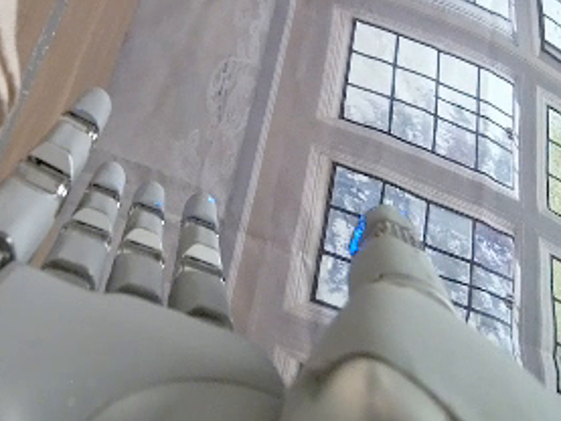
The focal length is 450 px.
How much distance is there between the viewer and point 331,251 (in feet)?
1.857

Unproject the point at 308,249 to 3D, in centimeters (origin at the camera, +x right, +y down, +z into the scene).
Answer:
(2.7, 4.2, 55.7)

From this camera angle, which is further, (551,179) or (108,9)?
(551,179)

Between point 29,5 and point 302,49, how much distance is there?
48.3 centimetres

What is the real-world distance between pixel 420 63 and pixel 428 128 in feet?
0.329

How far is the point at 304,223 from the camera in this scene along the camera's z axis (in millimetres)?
564

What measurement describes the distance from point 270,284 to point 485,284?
286 millimetres

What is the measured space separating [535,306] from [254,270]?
0.381m

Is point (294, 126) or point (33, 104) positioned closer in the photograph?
point (33, 104)

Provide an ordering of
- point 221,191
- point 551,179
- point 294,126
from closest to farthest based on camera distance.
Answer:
1. point 221,191
2. point 294,126
3. point 551,179

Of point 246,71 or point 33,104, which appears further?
point 246,71

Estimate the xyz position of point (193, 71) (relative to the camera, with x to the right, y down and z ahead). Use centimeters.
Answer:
(-11.8, -17.1, 58.1)

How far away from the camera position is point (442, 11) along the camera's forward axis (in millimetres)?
767

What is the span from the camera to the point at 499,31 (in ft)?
2.636

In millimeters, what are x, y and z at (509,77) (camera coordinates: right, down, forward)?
(337, -192, 781)

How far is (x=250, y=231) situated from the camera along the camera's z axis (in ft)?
1.762

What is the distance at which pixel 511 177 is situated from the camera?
2.362ft

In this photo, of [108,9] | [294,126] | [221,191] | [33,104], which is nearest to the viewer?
[33,104]

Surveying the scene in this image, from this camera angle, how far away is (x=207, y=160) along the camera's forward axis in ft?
1.794

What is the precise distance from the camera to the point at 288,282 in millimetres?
536

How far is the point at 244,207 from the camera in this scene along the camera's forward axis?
543 mm

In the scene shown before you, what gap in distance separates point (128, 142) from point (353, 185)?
28.7 centimetres

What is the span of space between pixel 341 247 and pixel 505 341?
0.229m
